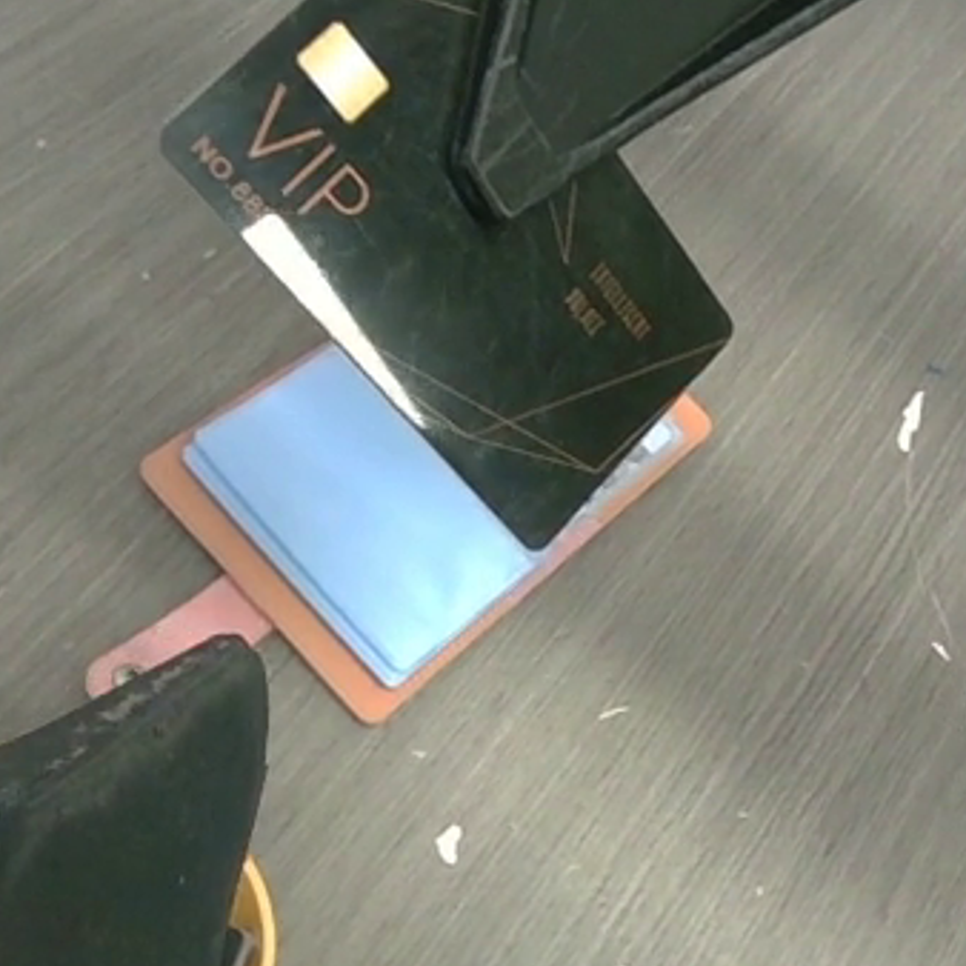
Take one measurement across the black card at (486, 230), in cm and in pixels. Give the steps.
True span: about 8.1 cm
Edges: (289, 14), (657, 417)
Apparent span = sqrt((657 - 289)^2 + (417 - 14)^2) = 546 px
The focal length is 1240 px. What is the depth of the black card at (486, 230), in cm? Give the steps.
Distance = focal length * true span / apparent span = 1240 * 8.1 / 546 = 18.4 cm
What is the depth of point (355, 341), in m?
0.176
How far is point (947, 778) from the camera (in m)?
0.415
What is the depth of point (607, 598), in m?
0.400
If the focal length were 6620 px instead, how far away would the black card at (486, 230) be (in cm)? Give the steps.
Distance = focal length * true span / apparent span = 6620 * 8.1 / 546 = 98.2 cm
